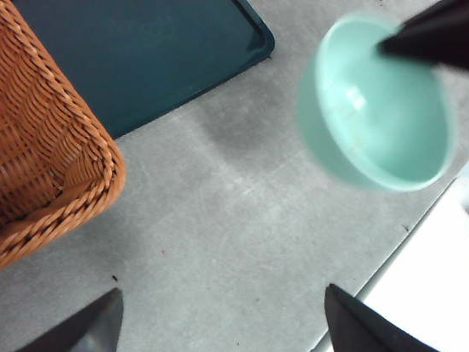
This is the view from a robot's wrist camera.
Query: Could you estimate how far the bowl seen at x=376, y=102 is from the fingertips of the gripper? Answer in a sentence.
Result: Measured at the fingertips, my distance to the bowl seen at x=376, y=102 is 234mm.
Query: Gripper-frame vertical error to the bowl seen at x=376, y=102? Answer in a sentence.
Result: The up/down offset of the bowl seen at x=376, y=102 from the tool axis, in the gripper's frame, is 40mm up.
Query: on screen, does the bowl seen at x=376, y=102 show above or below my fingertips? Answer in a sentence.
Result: In the photo, the bowl seen at x=376, y=102 is above the fingertips.
